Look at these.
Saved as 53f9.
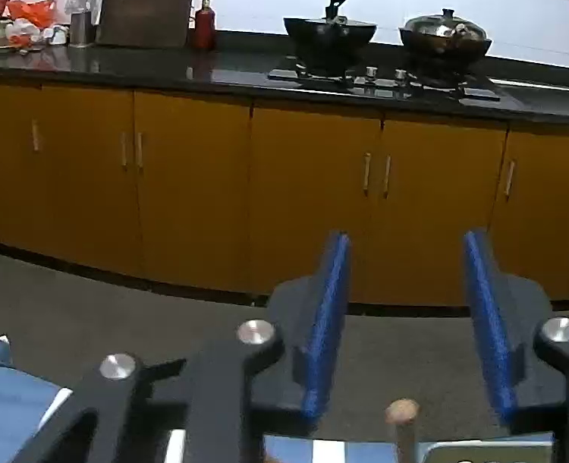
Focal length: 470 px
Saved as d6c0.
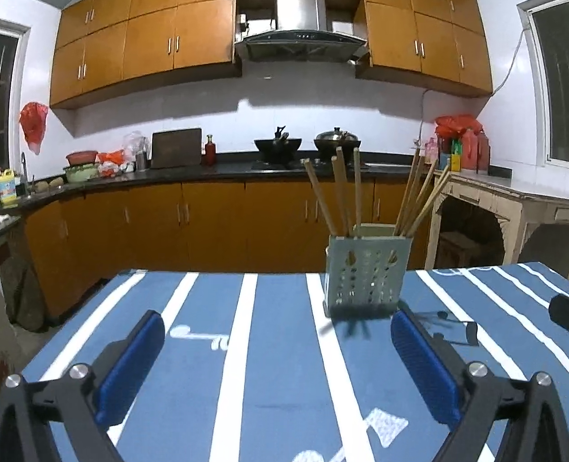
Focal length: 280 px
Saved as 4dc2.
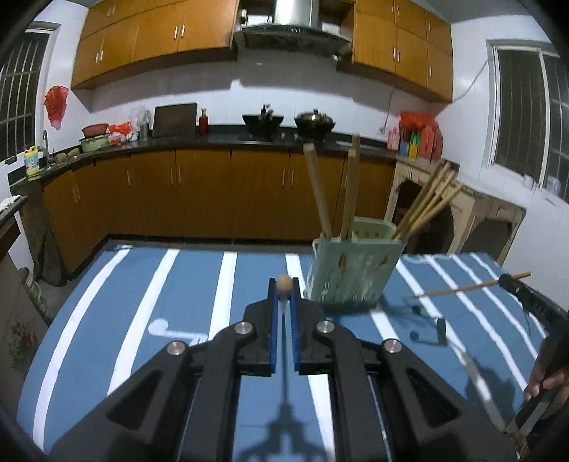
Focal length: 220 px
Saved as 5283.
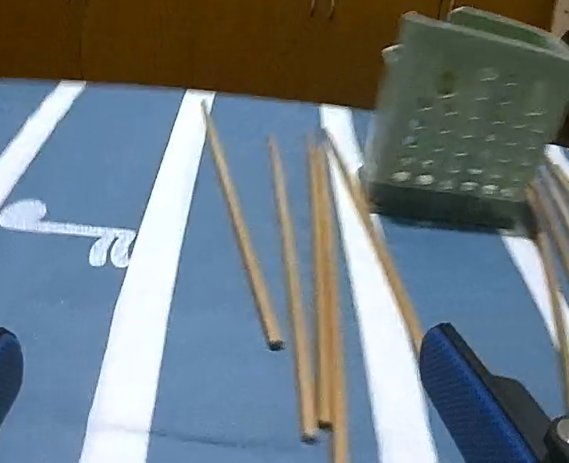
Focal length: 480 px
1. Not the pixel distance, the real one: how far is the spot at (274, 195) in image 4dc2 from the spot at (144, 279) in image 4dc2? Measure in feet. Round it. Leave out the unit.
4
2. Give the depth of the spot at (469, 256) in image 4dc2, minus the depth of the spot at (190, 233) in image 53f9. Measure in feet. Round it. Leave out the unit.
-3
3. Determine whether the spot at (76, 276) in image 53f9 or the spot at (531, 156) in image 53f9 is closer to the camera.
spot at (531, 156) in image 53f9
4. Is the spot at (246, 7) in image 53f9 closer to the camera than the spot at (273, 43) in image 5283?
no
